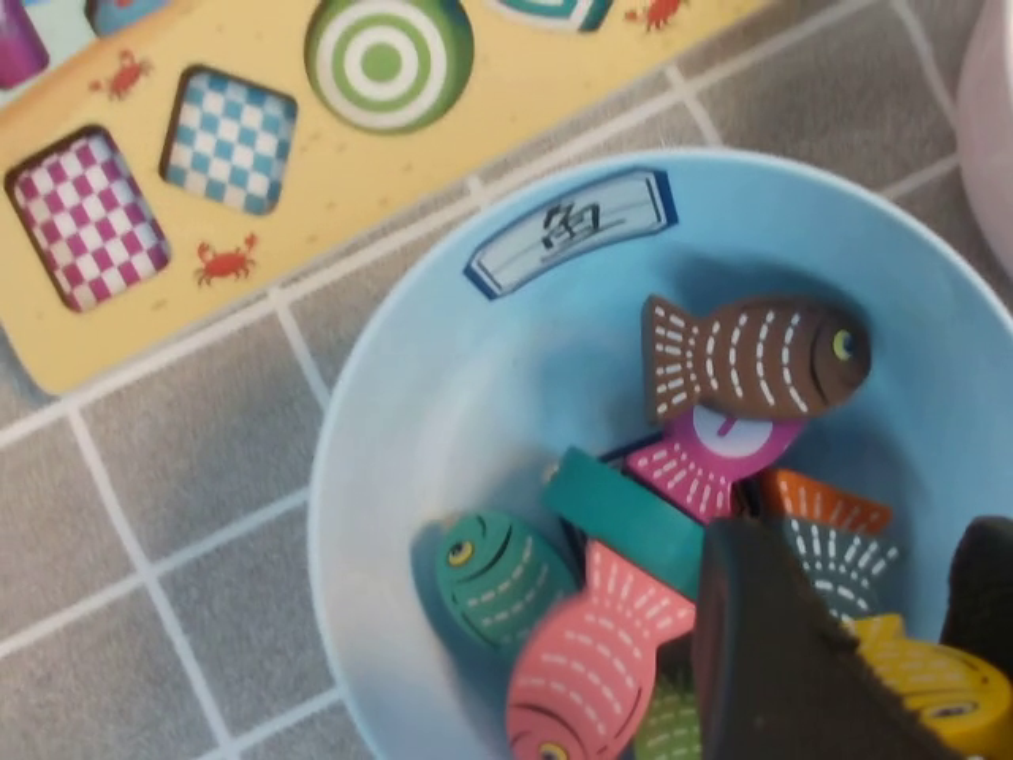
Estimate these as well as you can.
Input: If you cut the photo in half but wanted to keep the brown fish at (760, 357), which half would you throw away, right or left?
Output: Left.
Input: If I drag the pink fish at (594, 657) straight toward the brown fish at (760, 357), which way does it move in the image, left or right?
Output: Right.
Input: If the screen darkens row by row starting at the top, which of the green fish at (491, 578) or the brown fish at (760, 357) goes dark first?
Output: The brown fish.
